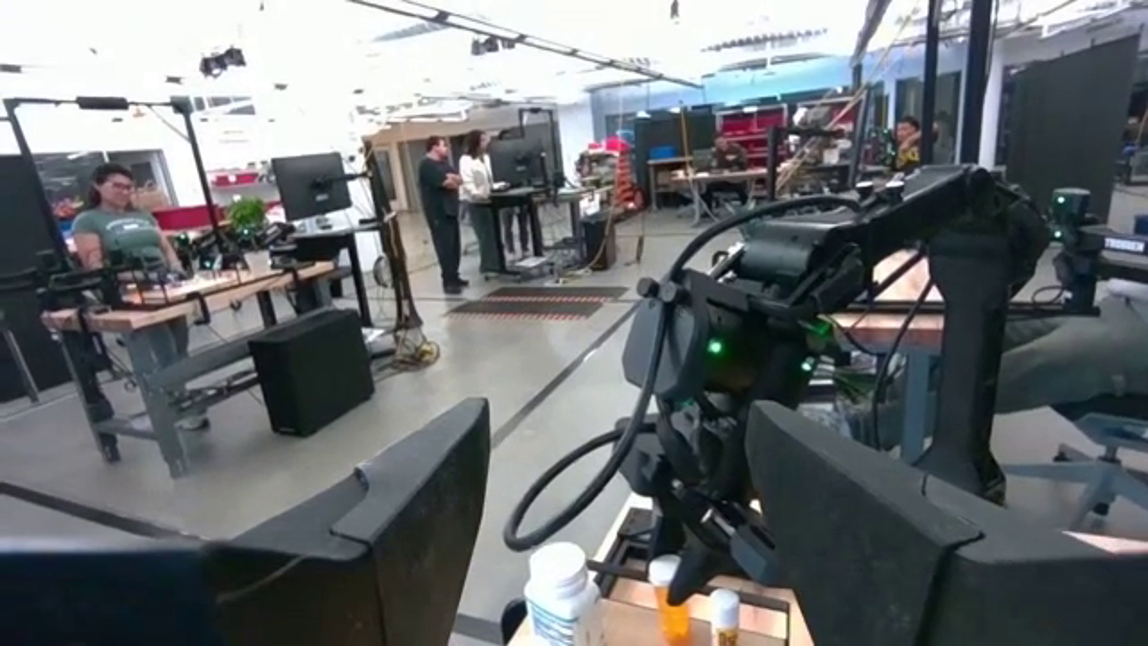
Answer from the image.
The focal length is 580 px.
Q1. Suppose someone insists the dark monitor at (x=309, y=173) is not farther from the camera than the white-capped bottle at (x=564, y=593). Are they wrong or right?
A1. wrong

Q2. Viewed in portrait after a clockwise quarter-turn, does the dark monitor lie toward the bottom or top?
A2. top

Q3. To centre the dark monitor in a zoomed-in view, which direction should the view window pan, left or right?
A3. left

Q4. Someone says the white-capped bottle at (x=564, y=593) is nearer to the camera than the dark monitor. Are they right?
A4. yes

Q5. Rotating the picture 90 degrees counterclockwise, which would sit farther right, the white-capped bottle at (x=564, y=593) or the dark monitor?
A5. the white-capped bottle

